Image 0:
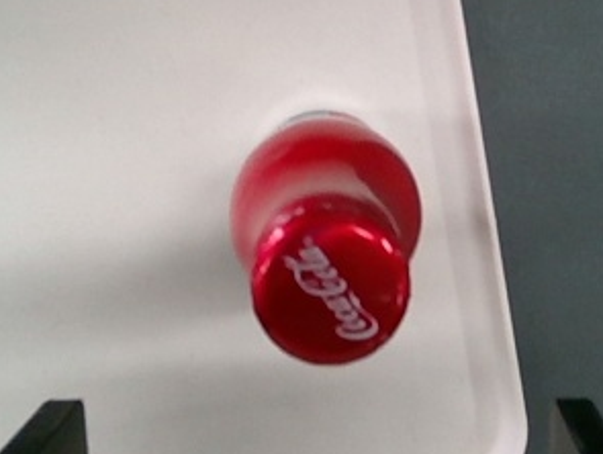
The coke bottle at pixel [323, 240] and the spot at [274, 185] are 3.9 cm apart.
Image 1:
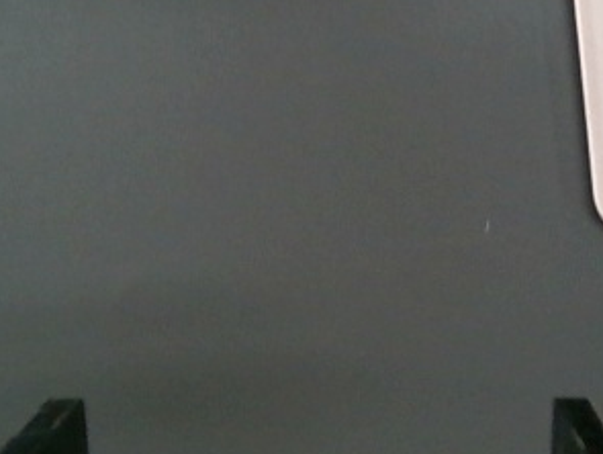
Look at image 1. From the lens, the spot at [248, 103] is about 56.3 cm away.
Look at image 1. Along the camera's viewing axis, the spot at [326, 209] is 57.3 cm out.
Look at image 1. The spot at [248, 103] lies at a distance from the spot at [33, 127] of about 15.8 cm.
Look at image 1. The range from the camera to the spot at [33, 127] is 58.1 cm.
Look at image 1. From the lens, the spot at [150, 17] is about 55.8 cm away.
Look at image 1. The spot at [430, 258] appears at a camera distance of 57.2 cm.
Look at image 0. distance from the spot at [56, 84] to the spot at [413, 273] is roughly 15.9 cm
